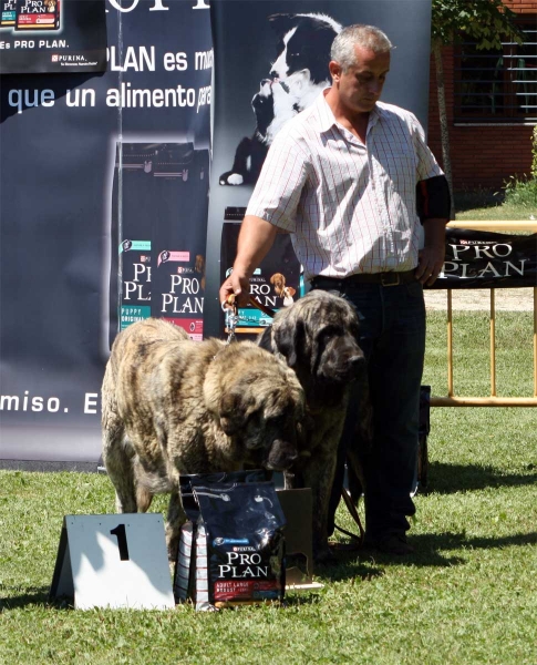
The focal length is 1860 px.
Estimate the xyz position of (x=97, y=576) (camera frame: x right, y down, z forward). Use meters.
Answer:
(-0.70, 1.00, 7.64)

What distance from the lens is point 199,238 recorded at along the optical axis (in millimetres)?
12134

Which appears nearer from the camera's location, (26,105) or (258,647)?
(258,647)

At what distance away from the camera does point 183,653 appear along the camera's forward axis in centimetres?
678

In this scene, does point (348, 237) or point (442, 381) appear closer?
point (348, 237)

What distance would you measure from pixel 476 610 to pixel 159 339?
232 centimetres

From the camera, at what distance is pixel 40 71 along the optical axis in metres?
12.7

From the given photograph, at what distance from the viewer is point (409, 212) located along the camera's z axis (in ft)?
29.2

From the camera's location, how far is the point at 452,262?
43.6 feet

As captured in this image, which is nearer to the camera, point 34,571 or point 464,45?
point 34,571

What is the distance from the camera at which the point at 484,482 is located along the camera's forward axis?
12.6m

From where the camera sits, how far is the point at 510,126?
4040 centimetres

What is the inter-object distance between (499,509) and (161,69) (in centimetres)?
368

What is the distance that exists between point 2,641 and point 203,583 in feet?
2.85

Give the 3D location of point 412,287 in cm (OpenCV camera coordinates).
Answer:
(70, -22, 907)

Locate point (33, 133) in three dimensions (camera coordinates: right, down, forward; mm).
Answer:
(-1623, -1374, 12867)

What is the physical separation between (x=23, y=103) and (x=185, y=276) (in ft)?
5.70

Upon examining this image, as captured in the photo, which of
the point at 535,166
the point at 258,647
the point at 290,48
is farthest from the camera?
the point at 535,166

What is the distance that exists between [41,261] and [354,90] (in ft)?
16.0

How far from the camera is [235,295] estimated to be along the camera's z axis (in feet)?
27.0

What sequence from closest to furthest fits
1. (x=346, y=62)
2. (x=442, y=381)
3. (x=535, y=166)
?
(x=346, y=62) < (x=442, y=381) < (x=535, y=166)

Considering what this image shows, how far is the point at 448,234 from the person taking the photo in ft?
43.5

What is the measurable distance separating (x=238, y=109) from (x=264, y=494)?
4.37 m
